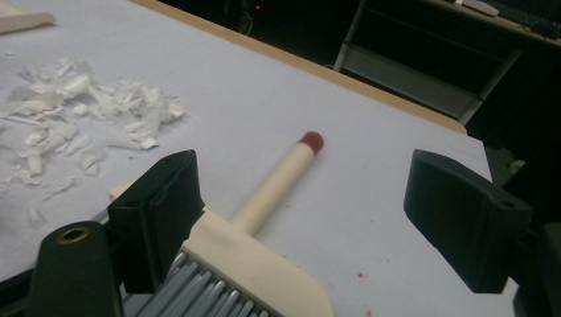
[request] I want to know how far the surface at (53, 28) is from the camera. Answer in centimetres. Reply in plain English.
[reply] In camera coordinates, the surface at (53, 28) has a depth of 36.6 cm.
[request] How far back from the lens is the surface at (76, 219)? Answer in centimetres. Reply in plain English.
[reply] From where the picture was taken, the surface at (76, 219) is about 18.7 cm away.
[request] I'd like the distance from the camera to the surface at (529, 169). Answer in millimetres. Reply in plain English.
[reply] Seen from the camera, the surface at (529, 169) lies at a depth of 974 mm.
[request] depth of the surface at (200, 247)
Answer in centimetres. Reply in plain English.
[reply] The camera is separated from the surface at (200, 247) by 18.0 cm.
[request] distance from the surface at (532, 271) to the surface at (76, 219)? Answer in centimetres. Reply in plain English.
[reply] Going straight from the surface at (532, 271) to the surface at (76, 219) covers 22.7 cm.
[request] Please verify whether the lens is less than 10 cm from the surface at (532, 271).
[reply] yes
